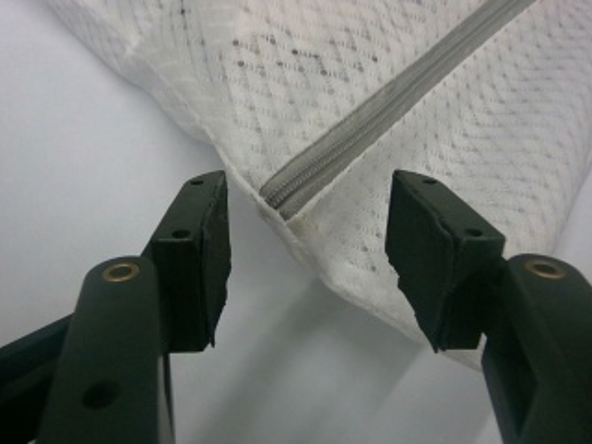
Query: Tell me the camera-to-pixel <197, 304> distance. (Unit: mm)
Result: 79
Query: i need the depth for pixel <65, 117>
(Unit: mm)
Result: 171
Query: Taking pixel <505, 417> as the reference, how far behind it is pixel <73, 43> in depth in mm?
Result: 125
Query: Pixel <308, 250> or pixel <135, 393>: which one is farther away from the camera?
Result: pixel <308, 250>
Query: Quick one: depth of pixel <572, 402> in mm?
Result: 49
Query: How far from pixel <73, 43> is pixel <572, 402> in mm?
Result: 228
